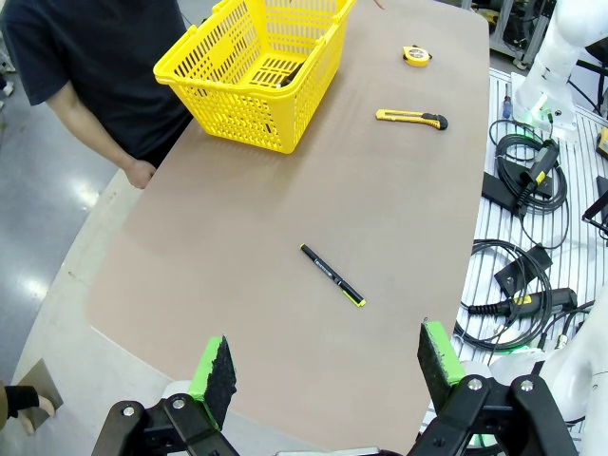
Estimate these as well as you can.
Question: How long would a straight line from the tape measure located at 415,56 to pixel 414,427 be in centimetres? No need to be exact. Tell me briefly.
Answer: About 75 cm apart.

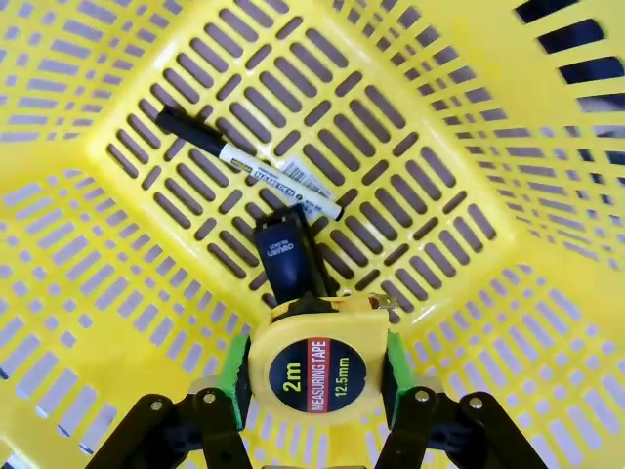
Question: How long would a straight line from the stapler located at 285,260 to the tape measure located at 311,364 be in centimetres? No need to be exact. Tell me briefly.
Answer: About 9 cm apart.

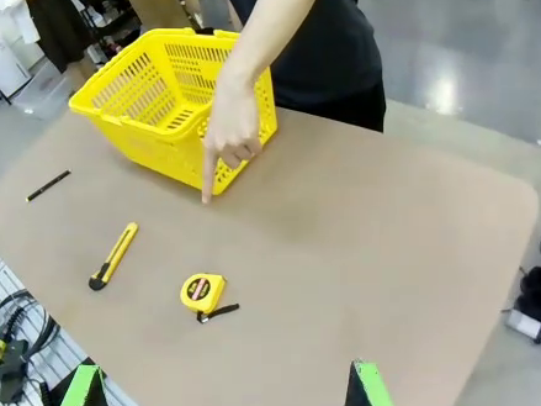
Question: How long would a straight line from the basket located at 166,105 to pixel 328,310 be in centimetres? No need to be exact. Tell me briefly.
Answer: About 61 cm apart.

